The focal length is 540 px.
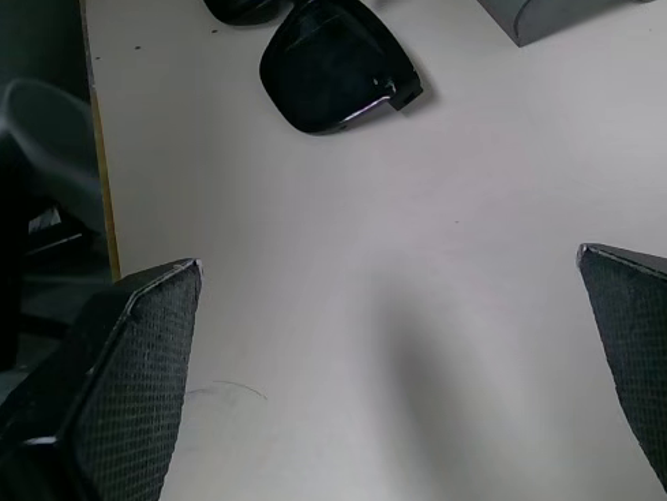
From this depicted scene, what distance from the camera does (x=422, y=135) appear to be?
0.685 feet

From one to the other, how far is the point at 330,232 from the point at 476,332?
0.06 metres

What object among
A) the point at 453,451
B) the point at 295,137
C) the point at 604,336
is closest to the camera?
the point at 604,336

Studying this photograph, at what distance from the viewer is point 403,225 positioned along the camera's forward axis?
190 millimetres

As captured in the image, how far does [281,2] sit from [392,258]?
13.8 cm

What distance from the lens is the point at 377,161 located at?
0.20m

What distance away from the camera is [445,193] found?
0.20m

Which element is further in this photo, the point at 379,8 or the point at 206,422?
the point at 379,8

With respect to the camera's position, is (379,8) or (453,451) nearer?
(453,451)

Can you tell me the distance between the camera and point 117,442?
0.06 metres

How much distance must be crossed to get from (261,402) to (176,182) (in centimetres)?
9.4

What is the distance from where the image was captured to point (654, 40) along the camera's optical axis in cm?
22.0

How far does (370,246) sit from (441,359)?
0.05 metres

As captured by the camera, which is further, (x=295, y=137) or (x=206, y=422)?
(x=295, y=137)

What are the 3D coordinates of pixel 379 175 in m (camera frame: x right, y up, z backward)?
(0.018, 0.028, -0.202)

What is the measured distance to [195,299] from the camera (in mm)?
97

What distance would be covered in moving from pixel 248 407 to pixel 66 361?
11.0 cm

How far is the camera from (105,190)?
21.2 centimetres

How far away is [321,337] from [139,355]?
106 millimetres

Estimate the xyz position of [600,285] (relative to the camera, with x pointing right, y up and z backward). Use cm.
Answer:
(4.6, -0.6, -9.2)

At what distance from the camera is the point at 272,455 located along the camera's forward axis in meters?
0.16

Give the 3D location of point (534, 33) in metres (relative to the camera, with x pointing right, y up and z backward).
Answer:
(0.085, 0.092, -0.224)

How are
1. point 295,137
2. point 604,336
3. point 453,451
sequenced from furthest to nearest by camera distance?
1. point 295,137
2. point 453,451
3. point 604,336
